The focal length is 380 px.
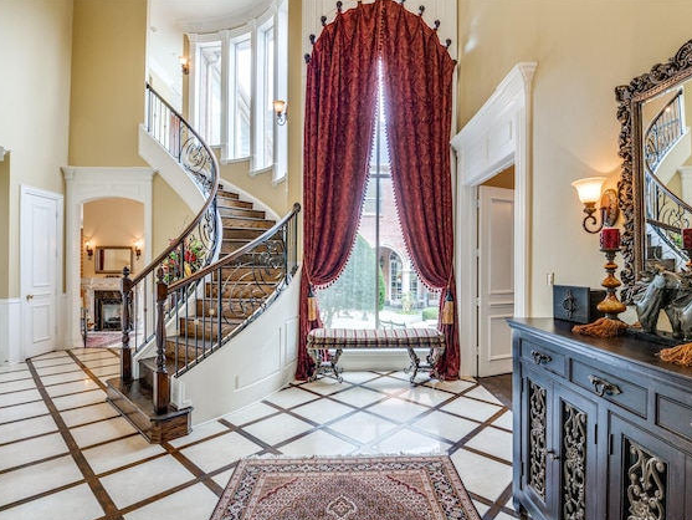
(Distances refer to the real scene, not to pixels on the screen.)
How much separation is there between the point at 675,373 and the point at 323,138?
4.04m

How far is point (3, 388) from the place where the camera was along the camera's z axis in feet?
13.8

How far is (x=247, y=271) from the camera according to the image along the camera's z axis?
496 centimetres

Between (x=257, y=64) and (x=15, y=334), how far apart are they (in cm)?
570

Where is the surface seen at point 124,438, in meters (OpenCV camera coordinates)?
(-1.72, 1.39, 3.00)

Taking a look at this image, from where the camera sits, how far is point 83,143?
617 cm

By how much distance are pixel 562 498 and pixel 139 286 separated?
8954 millimetres

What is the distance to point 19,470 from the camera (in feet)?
8.37

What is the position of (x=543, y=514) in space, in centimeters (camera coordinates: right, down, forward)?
(97, 125, 181)

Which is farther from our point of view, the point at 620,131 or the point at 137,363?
the point at 137,363

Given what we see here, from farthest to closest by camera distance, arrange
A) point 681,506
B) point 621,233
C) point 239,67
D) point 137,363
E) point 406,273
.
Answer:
point 239,67 > point 406,273 > point 137,363 > point 621,233 > point 681,506

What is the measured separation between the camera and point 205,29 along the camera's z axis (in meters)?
7.79

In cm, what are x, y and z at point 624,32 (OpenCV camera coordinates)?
(155, -126, 203)

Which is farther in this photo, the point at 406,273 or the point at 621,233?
the point at 406,273

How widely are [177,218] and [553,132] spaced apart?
215 inches

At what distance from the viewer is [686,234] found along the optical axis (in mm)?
1521

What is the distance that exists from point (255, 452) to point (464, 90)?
436 centimetres

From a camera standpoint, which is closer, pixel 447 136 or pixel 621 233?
pixel 621 233

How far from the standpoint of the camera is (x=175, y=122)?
7.40 metres

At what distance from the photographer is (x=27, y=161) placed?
17.7 feet

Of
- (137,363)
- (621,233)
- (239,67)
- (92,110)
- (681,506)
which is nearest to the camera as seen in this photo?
(681,506)

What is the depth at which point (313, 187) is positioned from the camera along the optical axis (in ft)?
14.9

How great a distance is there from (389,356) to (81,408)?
10.6 feet
